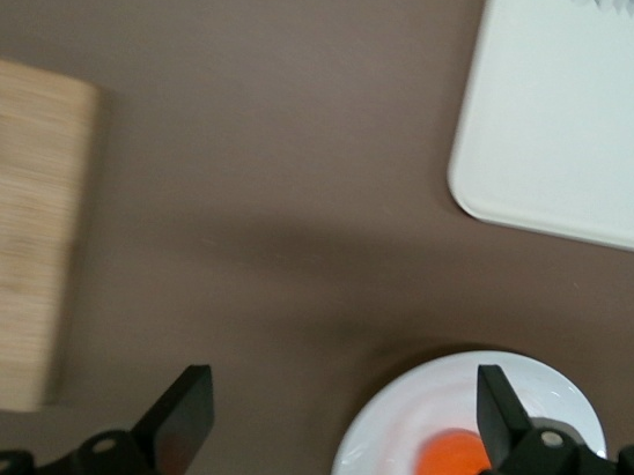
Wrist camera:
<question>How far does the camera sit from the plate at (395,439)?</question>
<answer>About 366 millimeters from the camera.</answer>
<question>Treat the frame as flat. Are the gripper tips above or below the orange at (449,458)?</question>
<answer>In the frame, the gripper tips are above the orange at (449,458).</answer>
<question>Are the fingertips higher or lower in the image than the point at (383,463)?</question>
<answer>In the image, the fingertips appear higher than the point at (383,463).</answer>
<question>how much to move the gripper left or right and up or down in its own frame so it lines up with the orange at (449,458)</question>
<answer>Go 71 millimeters to the right and 160 millimeters down.</answer>
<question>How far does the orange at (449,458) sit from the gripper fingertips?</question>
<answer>Close to 254 millimeters.</answer>
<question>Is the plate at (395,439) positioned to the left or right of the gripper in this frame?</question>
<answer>The plate at (395,439)? right.</answer>
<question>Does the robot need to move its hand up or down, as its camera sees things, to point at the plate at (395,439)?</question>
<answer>Needs to go down.</answer>
